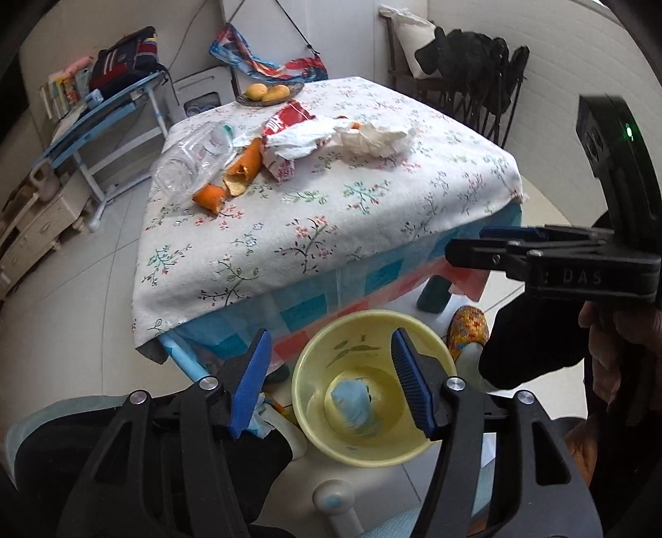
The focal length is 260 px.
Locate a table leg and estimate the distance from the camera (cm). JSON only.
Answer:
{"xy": [432, 296], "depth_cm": 55.8}

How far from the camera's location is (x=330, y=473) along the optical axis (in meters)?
0.40

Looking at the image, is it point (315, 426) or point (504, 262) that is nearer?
point (504, 262)

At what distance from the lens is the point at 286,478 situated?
0.39 meters

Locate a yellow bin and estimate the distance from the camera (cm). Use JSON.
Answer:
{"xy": [397, 447], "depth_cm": 28.5}

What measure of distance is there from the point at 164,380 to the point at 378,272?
638 mm

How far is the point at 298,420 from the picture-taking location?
267 mm

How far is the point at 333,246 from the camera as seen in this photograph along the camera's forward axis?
22.2 cm

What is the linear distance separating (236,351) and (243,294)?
4.36 inches

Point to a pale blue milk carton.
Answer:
[351,407]

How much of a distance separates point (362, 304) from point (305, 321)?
98 mm

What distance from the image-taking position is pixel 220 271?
19.7cm

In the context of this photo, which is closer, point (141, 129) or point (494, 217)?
point (494, 217)

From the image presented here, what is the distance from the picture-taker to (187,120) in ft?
1.45

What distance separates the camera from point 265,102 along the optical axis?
416 mm

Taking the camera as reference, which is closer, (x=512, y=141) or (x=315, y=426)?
(x=315, y=426)

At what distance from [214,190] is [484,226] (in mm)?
357

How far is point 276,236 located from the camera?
0.21 m

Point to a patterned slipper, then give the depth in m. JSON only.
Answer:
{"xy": [468, 331], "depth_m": 0.490}

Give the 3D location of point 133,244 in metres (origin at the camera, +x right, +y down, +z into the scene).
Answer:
(-0.839, -0.104, 0.852)

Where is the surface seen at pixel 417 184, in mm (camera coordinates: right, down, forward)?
(88, -85, 237)
